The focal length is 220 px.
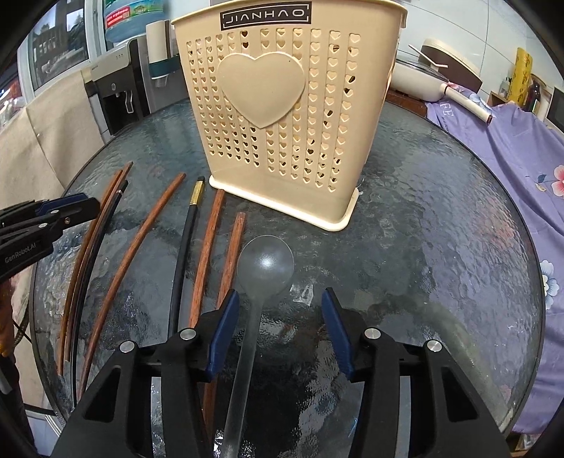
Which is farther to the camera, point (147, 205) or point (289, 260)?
point (147, 205)

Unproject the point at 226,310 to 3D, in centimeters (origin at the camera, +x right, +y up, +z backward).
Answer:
(-2.5, -3.3, -9.2)

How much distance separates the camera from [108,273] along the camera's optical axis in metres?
0.135

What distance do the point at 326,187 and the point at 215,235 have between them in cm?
8.8

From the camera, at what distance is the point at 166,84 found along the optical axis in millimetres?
574

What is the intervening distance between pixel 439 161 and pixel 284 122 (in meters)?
0.279

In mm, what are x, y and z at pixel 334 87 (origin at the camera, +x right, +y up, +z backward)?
(25, 72, -83)

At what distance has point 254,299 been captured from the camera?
0.130m

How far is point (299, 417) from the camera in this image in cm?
8.7

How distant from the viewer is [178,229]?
0.164 metres

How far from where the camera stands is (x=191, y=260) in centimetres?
14.6

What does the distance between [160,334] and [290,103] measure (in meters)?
0.157

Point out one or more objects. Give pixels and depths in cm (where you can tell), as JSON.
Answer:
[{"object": "spoon", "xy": [265, 268], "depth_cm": 14.3}, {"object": "holder", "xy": [282, 106], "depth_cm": 10.3}, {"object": "glass table", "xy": [441, 247]}]

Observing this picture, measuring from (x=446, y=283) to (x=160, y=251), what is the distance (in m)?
0.229

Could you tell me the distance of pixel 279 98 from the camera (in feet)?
0.328

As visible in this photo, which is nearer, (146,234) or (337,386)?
(337,386)

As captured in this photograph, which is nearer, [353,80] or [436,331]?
[353,80]

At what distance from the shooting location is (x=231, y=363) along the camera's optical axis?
0.105 metres
